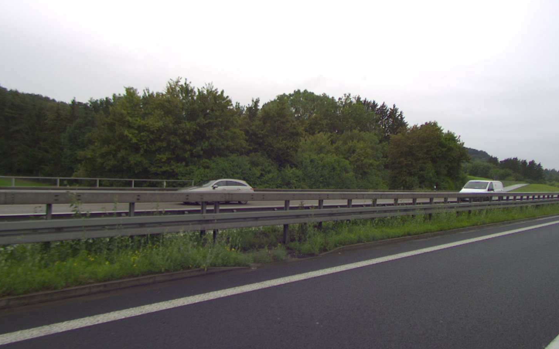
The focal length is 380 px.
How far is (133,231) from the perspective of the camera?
6328 millimetres

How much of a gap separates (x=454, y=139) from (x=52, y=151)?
72.3 metres

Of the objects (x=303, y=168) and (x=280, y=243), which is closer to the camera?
(x=280, y=243)

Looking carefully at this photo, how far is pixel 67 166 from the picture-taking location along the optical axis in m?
73.9

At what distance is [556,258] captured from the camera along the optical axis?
8.78 metres

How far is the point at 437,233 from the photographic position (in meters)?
13.0

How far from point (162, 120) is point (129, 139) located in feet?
9.15

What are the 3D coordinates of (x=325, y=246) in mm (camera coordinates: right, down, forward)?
(1092, 1661, 9238)

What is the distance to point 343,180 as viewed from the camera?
127 ft

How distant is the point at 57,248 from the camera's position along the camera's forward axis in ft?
21.5

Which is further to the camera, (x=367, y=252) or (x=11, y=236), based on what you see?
(x=367, y=252)

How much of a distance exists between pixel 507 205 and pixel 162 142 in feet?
72.7

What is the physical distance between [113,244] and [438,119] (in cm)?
5575

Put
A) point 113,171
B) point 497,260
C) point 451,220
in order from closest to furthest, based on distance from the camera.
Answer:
1. point 497,260
2. point 451,220
3. point 113,171

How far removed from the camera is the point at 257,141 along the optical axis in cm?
3502

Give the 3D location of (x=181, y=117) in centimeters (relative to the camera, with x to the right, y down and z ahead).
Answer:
(-783, -437, 3025)

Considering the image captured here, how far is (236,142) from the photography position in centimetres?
3256

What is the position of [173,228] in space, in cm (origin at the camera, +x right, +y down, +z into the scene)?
(-195, 96, 688)

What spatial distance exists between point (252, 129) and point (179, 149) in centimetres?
842

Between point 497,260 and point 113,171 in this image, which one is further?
point 113,171

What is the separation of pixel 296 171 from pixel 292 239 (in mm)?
24378

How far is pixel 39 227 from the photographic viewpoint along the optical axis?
5380mm

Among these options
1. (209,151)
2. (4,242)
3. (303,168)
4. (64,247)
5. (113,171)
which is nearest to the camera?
(4,242)
